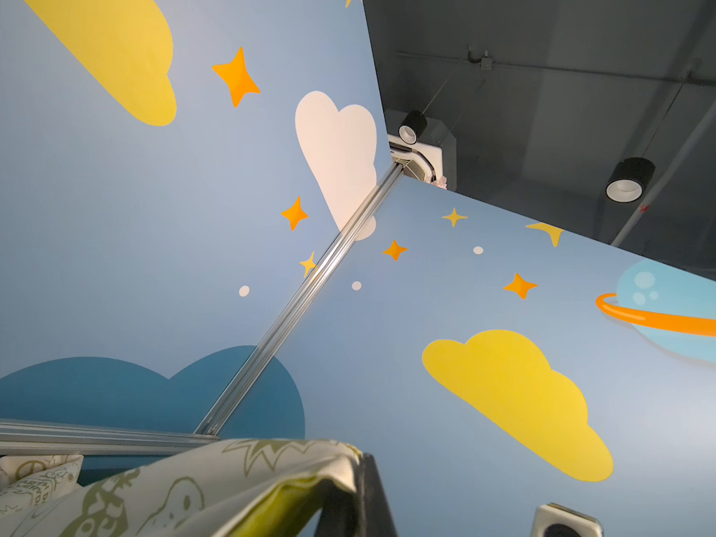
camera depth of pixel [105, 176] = 0.387 m.
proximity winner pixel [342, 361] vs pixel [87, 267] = Pixel [87, 267].
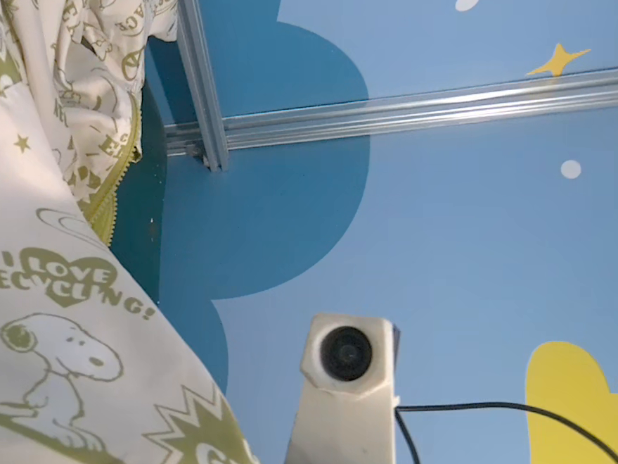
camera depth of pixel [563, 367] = 0.709 m.
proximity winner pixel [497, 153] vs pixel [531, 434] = Pixel [531, 434].
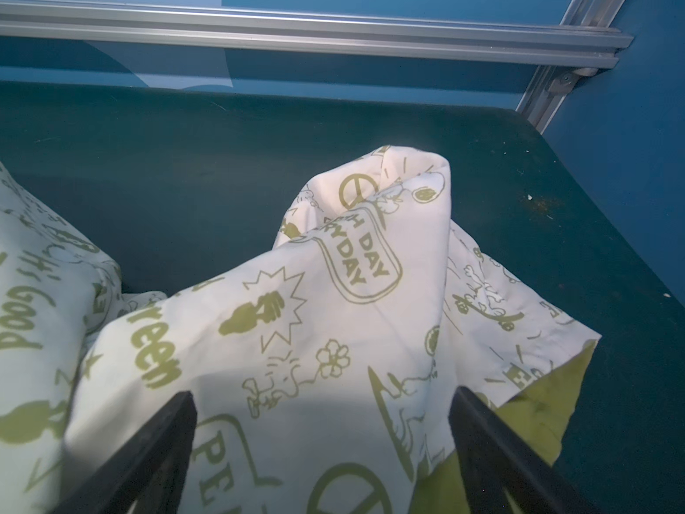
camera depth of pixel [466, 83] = 0.383 m.
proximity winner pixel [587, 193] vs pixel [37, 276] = Pixel [37, 276].
